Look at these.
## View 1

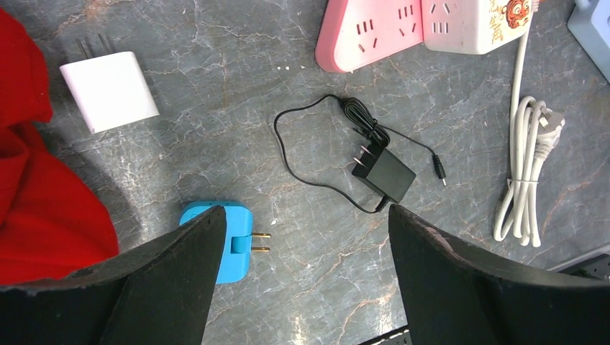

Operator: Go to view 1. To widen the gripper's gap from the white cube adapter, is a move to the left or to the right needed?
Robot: right
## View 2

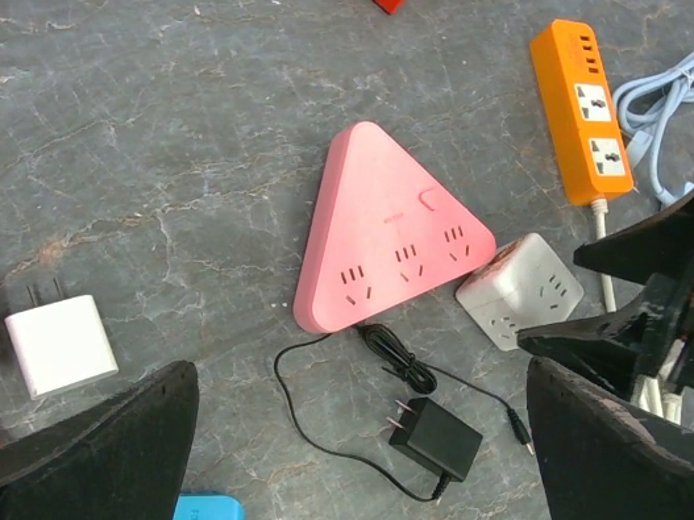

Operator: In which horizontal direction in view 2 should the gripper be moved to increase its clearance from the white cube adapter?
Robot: left
